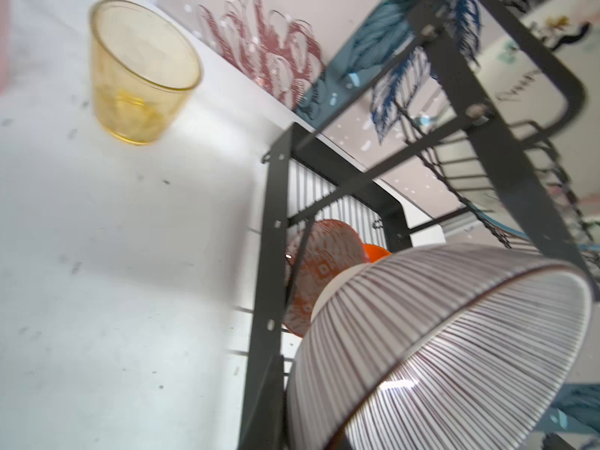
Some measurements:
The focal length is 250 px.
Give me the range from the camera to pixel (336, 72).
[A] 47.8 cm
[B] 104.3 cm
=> A
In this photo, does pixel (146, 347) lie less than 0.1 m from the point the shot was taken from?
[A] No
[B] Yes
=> A
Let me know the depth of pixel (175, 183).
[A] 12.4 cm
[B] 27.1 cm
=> B
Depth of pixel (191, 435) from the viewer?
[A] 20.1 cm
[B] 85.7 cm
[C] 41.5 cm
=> A
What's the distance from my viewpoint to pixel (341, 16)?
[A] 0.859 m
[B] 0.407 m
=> B
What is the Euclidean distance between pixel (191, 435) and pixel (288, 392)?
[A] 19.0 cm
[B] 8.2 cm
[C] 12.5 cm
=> A
